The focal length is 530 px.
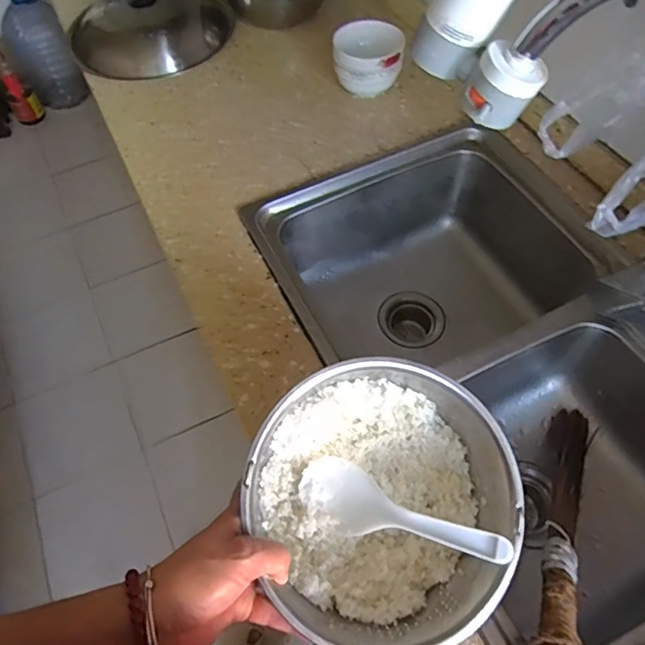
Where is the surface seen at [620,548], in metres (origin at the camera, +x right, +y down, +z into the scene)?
(0.368, 0.280, 0.681)

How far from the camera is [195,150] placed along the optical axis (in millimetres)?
871

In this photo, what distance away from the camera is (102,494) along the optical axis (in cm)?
146.1

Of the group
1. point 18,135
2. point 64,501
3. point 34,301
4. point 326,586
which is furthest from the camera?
point 18,135

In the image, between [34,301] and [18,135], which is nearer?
[34,301]

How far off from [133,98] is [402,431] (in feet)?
2.69

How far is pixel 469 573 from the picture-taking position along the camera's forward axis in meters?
0.43

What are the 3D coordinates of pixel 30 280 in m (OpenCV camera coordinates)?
(-1.037, -0.150, 1.806)

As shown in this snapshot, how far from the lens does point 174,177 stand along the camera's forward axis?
83.5 cm

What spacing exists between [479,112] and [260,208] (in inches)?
15.23

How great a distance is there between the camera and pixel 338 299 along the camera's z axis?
3.025 feet

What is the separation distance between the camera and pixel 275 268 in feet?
2.37

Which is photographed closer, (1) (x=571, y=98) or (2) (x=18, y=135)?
(1) (x=571, y=98)

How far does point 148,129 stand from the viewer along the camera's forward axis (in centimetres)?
90.0

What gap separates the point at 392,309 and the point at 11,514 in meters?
1.08

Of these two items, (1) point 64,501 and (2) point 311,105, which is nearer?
(2) point 311,105

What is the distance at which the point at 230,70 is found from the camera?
991 millimetres

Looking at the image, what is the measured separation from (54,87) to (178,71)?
5.329 feet

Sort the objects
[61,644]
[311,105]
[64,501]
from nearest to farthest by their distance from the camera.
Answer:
[61,644]
[311,105]
[64,501]

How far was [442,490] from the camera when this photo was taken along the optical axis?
1.577 feet

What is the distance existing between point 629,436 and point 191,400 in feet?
3.93

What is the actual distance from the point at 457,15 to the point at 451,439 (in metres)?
0.37

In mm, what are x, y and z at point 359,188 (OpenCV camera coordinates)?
(58, -213, 833)
